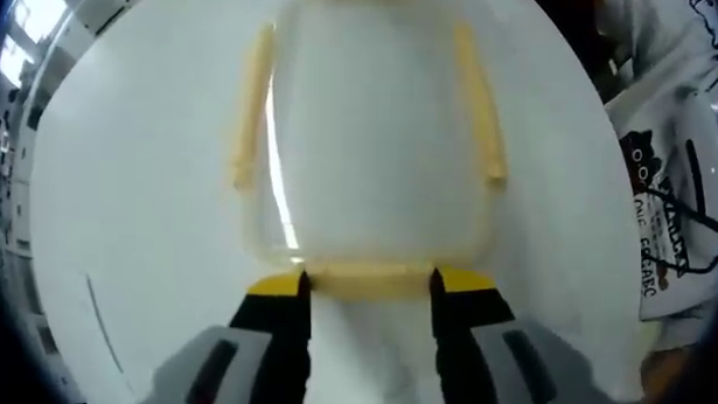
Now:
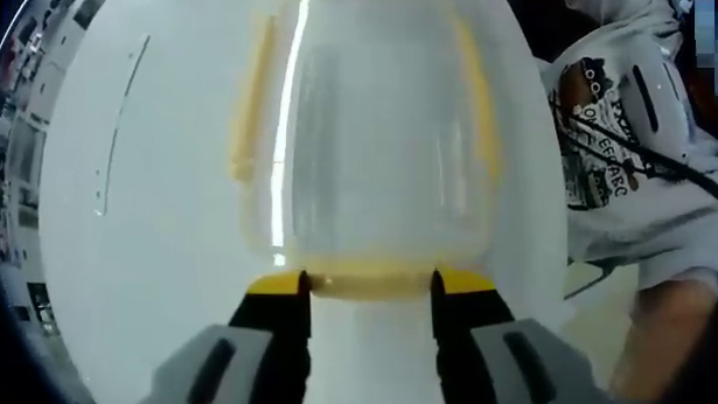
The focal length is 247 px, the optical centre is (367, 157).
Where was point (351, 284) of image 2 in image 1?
moved
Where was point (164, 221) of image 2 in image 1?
out of view
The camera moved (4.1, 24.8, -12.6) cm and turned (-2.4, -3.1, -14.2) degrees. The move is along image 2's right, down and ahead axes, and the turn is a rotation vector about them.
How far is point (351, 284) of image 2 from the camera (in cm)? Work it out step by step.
In image 1: it moved, so can't triangulate
Depth: about 10.6 cm
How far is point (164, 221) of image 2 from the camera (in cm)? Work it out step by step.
In image 1: out of view, so can't triangulate
Depth: about 18.2 cm
